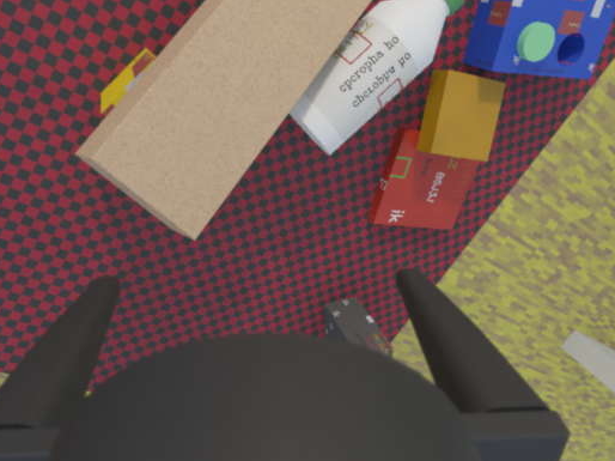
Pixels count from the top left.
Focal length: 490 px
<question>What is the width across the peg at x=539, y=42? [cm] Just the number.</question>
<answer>3.1</answer>
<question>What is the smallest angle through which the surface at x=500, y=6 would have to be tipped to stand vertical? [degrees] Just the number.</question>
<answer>0</answer>
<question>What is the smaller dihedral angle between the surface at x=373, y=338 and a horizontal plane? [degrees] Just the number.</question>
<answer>90</answer>
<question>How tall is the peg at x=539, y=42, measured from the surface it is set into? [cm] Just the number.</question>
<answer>0.8</answer>
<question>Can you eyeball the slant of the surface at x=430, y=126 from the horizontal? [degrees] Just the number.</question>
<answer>89</answer>
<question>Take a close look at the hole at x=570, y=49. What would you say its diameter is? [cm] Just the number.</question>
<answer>3.0</answer>
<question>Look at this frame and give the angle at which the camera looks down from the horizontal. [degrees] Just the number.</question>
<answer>53</answer>
